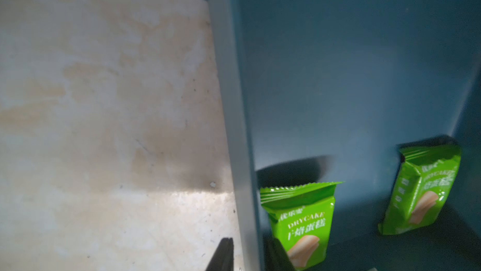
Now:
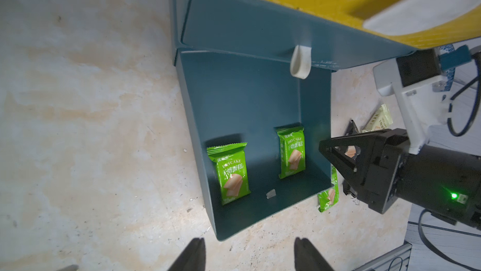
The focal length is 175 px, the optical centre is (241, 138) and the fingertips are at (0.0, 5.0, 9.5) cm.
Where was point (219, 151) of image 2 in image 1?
[284, 197]
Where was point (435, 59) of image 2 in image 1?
out of view
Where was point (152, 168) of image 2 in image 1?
[151, 216]
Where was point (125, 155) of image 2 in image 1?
[96, 195]
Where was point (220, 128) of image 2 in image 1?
[289, 148]
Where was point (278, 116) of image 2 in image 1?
[411, 121]
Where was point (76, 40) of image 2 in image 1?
out of view
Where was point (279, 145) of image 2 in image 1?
[397, 178]
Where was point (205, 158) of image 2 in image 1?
[256, 205]
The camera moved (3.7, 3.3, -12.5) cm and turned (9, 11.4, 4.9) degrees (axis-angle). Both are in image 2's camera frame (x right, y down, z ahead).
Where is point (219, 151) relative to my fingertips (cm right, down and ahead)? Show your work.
Same point in image 1: (284, 197)
Lens distortion: small
Corrected for the turn = (284, 197) rotated by (-9, -11.4, -4.9) degrees = (256, 224)
Parallax in y = 224 − 151 = 73 px
Pixels from centre = 224 − 138 = 86 px
Depth = (focal length × move down − pixels from centre × move ahead) ÷ parallax = (175 × 3.3 − 86 × (-12.5)) ÷ 73 = (577.5 − (-1075)) ÷ 73 = 1652.5 ÷ 73 = 22.6 cm
Right of the camera = (x − centre x) × depth ÷ focal length = (219 − 241) × 22.6 ÷ 175 = -2.8 cm
Down from the camera = (y − centre y) × depth ÷ focal length = (151 − 138) × 22.6 ÷ 175 = 1.7 cm
Offset = (right, down, depth) − fingertips = (-2.8, 1.7, 22.6) − (0.0, 5.0, 9.5) = (-2.8, -3.3, 13.1) cm
Is that point where the fingertips would close? no
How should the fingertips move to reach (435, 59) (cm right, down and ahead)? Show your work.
Same point in image 1: out of view, so can't triangulate
Estimated depth ≈ 14.7 cm
Right of the camera ≈ 16.4 cm
Down from the camera ≈ -6.3 cm
Offset = (right, down, depth) − fingertips = (16.4, -6.3, 14.7) − (0.0, 5.0, 9.5) = (16.4, -11.3, 5.2) cm
Is that point where the fingertips would close? no
